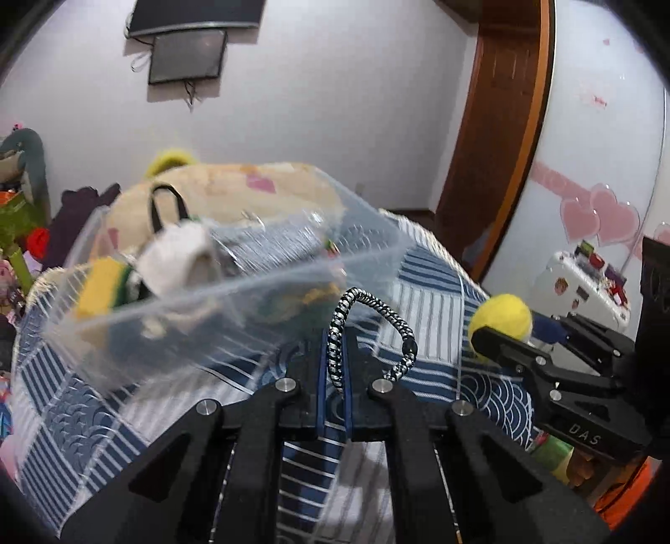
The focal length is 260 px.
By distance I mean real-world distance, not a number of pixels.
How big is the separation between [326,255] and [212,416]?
12.9cm

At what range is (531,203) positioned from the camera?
3.106ft

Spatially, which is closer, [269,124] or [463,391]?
[463,391]

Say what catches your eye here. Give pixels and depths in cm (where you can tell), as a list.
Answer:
- clear plastic bin [218,293]
- blue patterned bedspread [436,301]: 22.9 cm
- yellow sponge [99,289]
- black-and-white braided cord [371,301]

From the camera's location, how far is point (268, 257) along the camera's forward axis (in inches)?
6.10

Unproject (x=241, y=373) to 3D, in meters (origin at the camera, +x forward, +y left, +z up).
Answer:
(0.159, 0.065, -0.070)

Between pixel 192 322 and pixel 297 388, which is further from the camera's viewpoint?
pixel 192 322

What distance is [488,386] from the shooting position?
165 mm

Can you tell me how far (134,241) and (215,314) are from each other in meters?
0.492

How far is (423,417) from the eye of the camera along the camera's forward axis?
0.063 metres

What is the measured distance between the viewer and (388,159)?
70.90 inches

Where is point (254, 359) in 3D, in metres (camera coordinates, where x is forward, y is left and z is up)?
(0.169, 0.058, -0.063)

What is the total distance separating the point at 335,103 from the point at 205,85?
2.590 feet

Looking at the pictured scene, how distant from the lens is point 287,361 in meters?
0.173

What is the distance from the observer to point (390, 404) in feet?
0.234

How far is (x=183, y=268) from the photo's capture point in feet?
0.445

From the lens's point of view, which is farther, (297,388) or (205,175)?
(205,175)

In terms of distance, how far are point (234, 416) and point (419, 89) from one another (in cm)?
211.0
